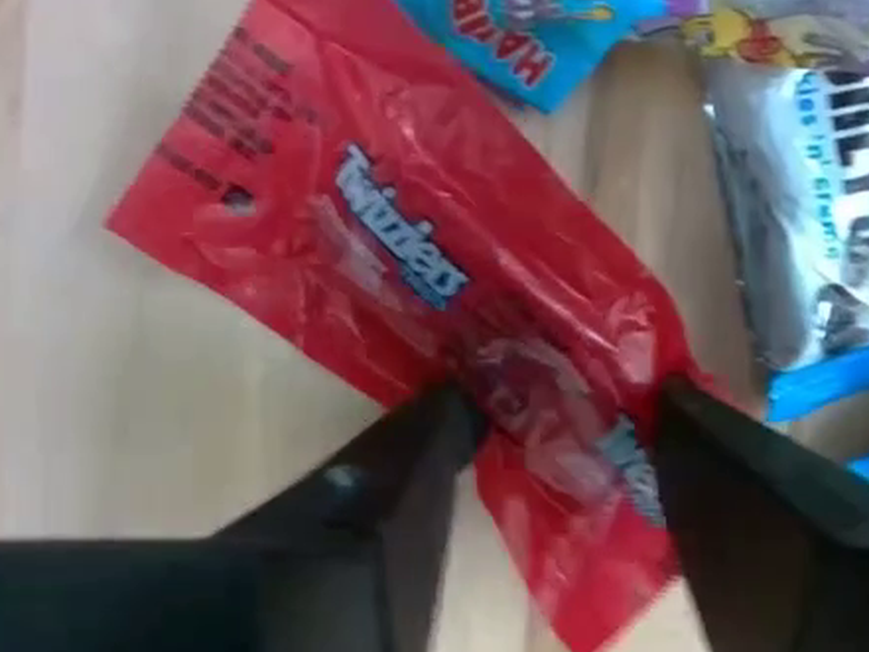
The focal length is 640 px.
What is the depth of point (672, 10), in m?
0.081
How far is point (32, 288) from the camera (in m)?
0.089
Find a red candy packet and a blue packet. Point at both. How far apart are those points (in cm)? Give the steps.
Red candy packet: pixel (343, 194), depth ≈ 8.3 cm
Blue packet: pixel (529, 10), depth ≈ 8.2 cm
Offset in the image plane ≈ 3.3 cm
Depth offset = 8.3 − 8.2 = 0.1 cm
Distance = √(offset in the image plane² + depth offset²) = √(3.3² + 0.1²) = 3.3 cm
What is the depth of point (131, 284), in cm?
9.0
